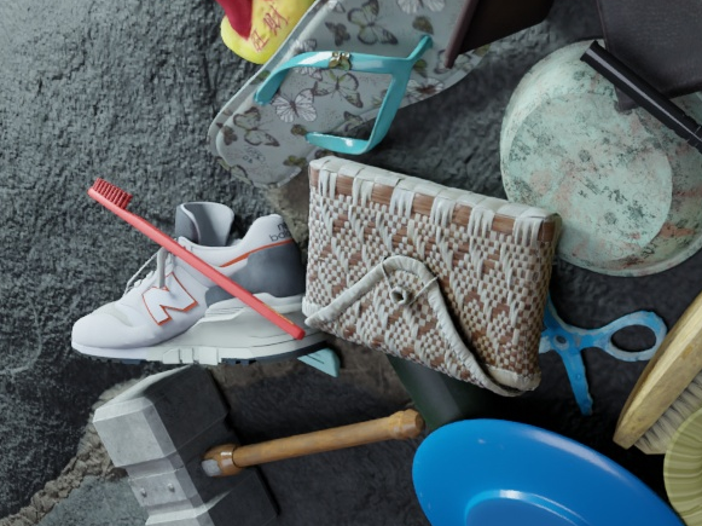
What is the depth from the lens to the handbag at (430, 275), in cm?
72.9
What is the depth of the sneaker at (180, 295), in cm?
89.0
